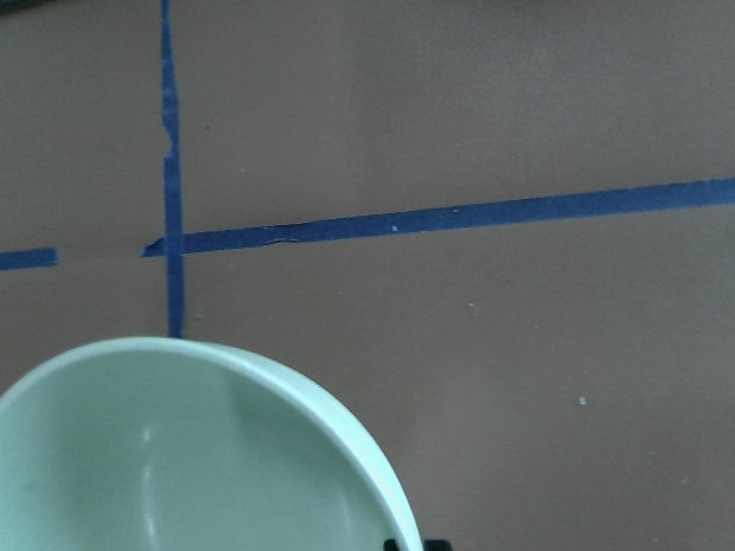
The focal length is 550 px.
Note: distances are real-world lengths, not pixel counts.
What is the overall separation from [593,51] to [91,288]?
0.248 meters

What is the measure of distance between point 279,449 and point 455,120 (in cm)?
14.8

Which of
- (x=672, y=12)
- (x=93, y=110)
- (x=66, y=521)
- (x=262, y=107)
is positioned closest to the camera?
(x=66, y=521)

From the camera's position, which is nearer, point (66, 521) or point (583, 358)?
point (66, 521)

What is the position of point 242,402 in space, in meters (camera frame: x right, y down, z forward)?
(-0.044, 0.044, 0.191)

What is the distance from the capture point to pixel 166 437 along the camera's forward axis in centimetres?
19.1

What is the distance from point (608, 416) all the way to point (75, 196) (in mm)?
263

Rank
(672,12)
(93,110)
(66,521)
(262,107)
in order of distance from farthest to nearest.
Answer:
(93,110) > (262,107) > (672,12) > (66,521)

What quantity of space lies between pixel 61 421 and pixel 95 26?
0.662 ft

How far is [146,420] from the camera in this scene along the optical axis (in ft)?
0.618

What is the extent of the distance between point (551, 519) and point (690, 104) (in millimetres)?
169

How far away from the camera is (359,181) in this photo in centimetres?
23.7

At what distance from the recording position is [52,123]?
27.8 centimetres

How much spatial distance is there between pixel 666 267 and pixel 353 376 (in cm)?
13.1

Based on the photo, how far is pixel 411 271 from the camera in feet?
0.759

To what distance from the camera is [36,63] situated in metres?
0.284

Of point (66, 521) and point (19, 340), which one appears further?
point (19, 340)

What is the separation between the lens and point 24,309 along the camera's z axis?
27.4 centimetres

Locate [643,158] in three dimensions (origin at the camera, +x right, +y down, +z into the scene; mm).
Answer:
(107, -46, 212)

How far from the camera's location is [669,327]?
0.207 meters

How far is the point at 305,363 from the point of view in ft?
0.777

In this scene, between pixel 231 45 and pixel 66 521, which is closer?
pixel 66 521

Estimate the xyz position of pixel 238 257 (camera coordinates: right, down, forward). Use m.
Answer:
(-0.058, -0.008, 0.248)
